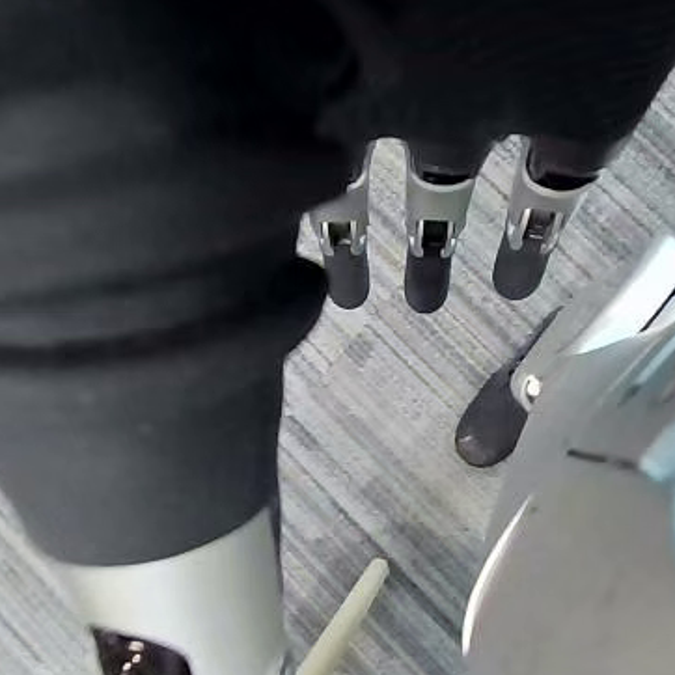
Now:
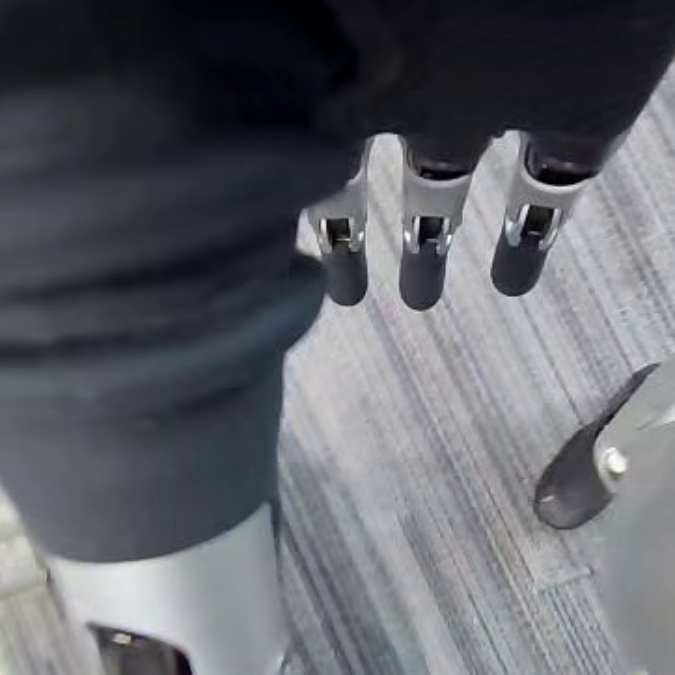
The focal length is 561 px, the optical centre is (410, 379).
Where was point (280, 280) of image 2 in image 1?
on the gripper
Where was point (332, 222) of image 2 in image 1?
on the gripper
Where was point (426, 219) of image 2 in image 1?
on the gripper
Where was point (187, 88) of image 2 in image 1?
on the gripper
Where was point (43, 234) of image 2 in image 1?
on the gripper
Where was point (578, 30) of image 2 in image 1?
on the gripper
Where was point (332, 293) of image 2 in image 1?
on the gripper
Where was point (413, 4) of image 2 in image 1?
on the gripper
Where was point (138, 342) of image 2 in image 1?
on the gripper
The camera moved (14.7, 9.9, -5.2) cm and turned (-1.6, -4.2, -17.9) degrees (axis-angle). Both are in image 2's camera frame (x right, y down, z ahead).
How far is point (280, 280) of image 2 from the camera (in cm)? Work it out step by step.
In image 1: it moves with the camera, so can't triangulate
Depth by eye ≈ 6.3 cm
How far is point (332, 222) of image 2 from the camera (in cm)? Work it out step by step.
In image 1: it moves with the camera, so can't triangulate
Depth by eye ≈ 13.6 cm
